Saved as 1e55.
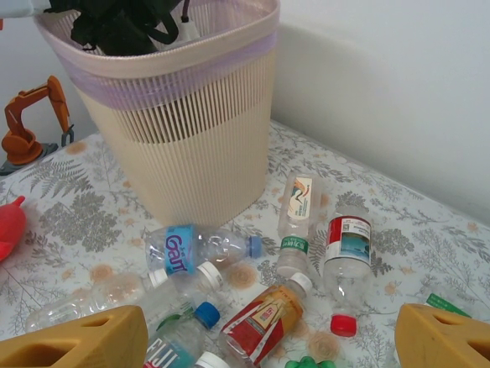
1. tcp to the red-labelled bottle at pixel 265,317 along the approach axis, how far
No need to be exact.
21 cm
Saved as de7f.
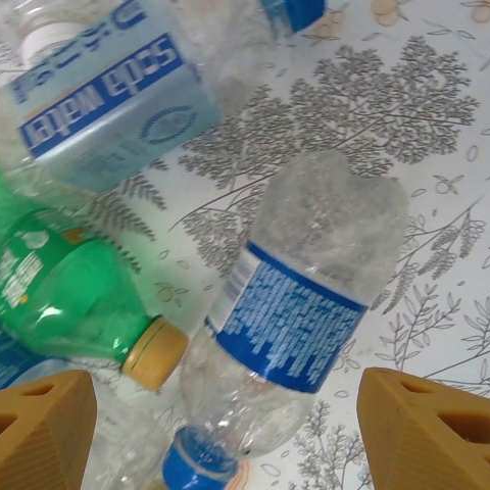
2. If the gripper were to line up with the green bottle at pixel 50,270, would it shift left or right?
left
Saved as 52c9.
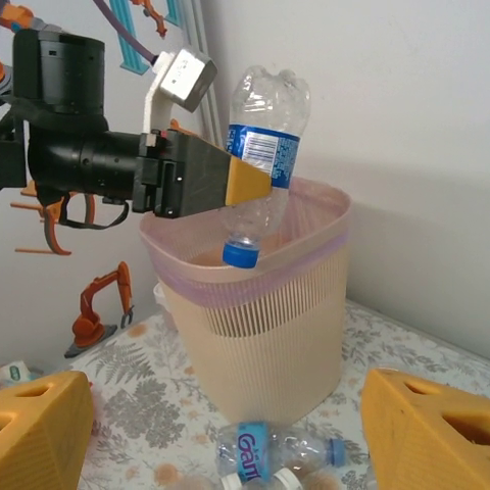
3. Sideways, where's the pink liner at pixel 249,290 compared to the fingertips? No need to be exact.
3 cm to the right
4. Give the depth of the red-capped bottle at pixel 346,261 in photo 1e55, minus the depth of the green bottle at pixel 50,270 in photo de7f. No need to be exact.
26 cm
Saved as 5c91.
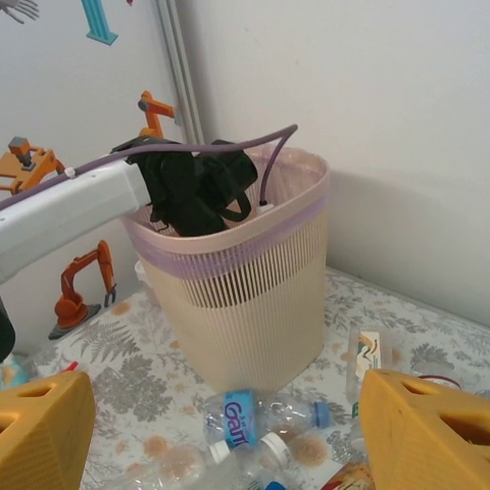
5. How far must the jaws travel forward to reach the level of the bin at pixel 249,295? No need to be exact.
32 cm
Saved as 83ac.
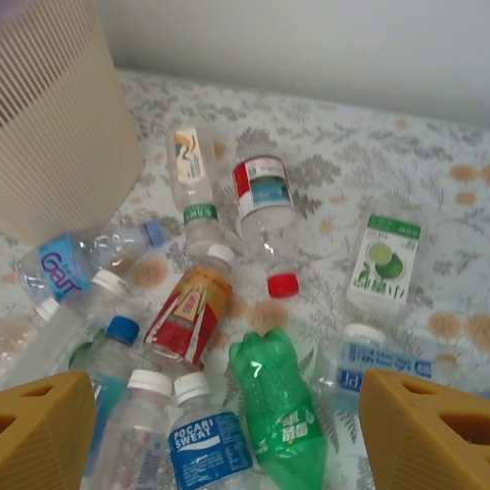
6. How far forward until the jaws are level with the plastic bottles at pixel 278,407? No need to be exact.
17 cm
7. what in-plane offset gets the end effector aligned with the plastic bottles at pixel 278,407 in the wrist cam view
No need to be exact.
4 cm to the right, 19 cm down
